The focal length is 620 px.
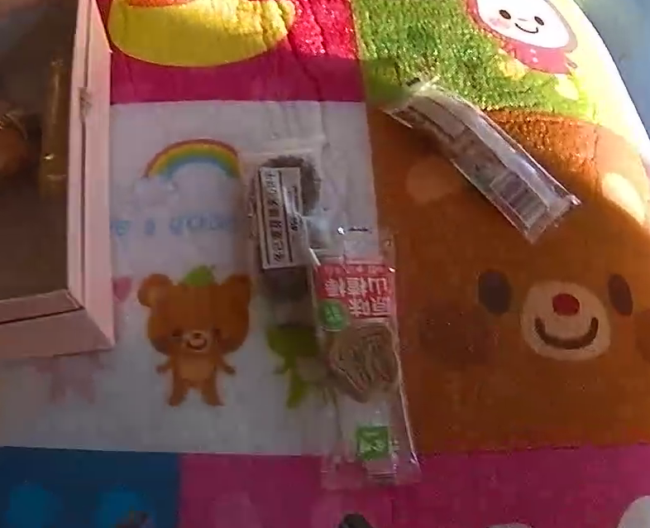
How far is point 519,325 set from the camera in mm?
306

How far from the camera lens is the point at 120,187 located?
0.324 meters

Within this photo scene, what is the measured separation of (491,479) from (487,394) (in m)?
0.042

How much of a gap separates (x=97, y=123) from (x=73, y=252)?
0.342 ft

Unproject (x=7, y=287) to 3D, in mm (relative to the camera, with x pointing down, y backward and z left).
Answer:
(7, -276, 155)

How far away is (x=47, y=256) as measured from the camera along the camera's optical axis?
286mm

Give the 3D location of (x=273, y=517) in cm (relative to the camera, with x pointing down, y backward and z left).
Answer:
(11.3, -25.8, 2.2)

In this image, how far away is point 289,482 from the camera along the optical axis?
26.6cm

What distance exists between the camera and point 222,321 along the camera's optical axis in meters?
0.296

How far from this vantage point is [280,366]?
0.290 m

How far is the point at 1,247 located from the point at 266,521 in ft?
0.622

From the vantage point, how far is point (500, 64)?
381mm

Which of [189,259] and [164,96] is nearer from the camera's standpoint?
[189,259]

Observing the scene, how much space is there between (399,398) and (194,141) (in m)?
0.179

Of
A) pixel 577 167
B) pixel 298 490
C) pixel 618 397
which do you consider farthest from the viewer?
pixel 577 167

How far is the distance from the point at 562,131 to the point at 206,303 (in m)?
0.242

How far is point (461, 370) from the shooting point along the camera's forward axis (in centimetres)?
29.5

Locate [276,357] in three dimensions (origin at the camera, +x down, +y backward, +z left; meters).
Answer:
(0.045, -0.291, 0.023)

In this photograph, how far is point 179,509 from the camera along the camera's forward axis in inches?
10.06

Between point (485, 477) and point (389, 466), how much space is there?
0.155 feet

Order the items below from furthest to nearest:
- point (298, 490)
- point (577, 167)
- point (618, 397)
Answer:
point (577, 167)
point (618, 397)
point (298, 490)

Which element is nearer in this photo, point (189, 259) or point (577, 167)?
point (189, 259)

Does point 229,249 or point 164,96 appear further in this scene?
point 164,96
